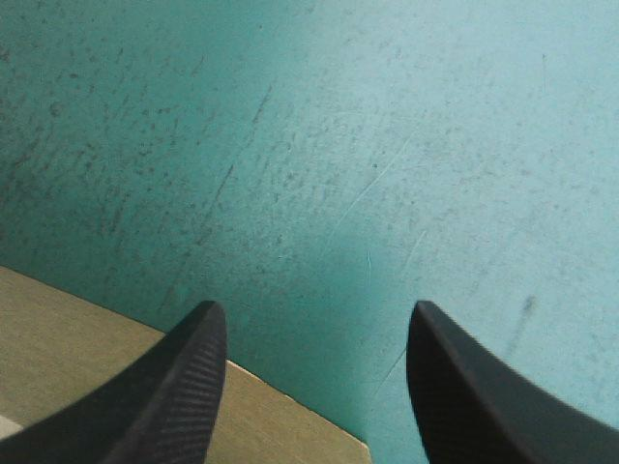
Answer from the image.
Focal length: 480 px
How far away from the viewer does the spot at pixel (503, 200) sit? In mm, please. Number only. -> 281
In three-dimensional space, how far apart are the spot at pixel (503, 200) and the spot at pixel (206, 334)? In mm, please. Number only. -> 227
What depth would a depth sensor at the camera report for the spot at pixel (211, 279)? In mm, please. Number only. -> 291
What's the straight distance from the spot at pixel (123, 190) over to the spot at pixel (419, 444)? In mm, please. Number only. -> 232
